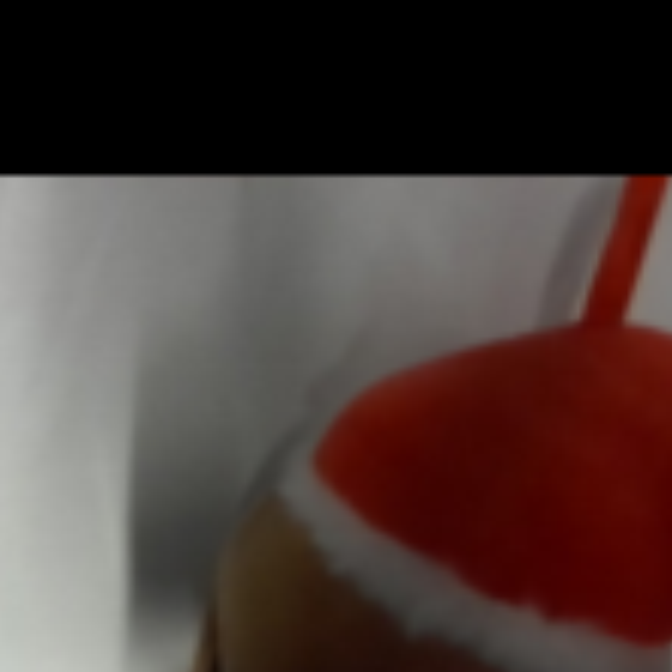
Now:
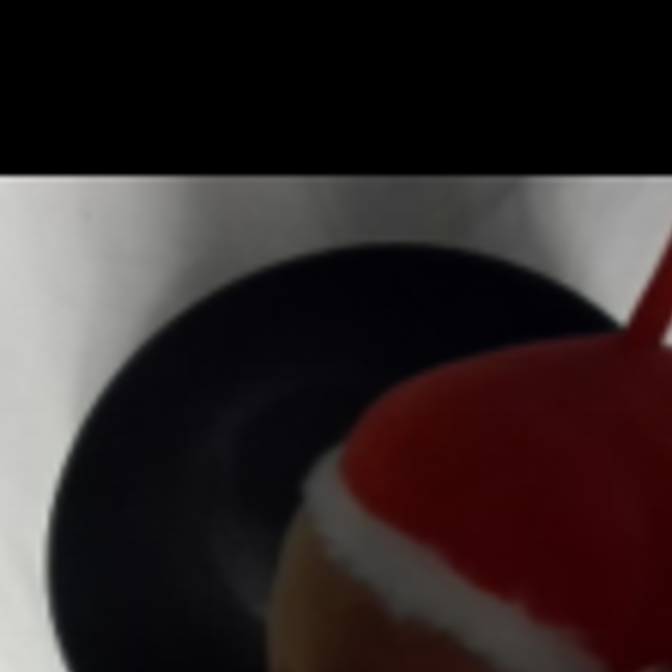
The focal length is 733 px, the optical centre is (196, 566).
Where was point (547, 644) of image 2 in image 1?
moved
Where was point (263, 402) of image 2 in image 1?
out of view
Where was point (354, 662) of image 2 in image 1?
moved
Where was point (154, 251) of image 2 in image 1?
out of view
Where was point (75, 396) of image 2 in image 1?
out of view
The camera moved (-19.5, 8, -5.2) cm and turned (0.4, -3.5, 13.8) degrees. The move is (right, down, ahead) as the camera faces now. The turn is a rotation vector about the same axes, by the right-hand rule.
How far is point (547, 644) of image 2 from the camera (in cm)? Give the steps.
Match in image 1: it moved, so can't triangulate
Estimated depth ≈ 10.8 cm
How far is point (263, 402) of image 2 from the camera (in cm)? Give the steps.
Match in image 1: out of view, so can't triangulate
Estimated depth ≈ 23.6 cm
